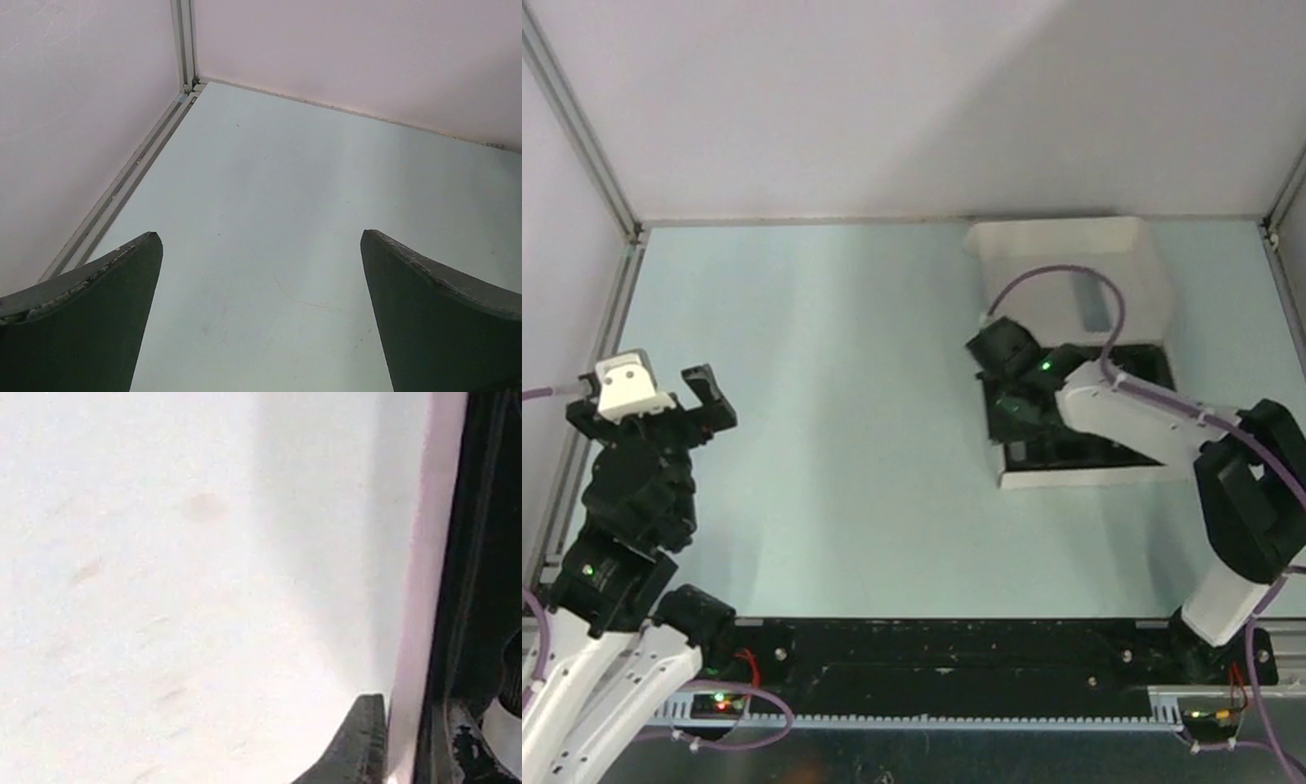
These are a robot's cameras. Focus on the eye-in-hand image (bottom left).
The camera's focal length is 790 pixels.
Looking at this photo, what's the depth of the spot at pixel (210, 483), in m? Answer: 0.199 m or so.
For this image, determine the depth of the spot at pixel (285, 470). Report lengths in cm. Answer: The depth is 19.3 cm.
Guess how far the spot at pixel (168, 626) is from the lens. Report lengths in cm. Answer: It's 21.8 cm away.
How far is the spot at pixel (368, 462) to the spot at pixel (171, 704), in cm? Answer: Close to 8.9 cm.
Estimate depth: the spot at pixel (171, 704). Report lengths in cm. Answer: Depth: 22.7 cm.
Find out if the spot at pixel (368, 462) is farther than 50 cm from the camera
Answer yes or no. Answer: No
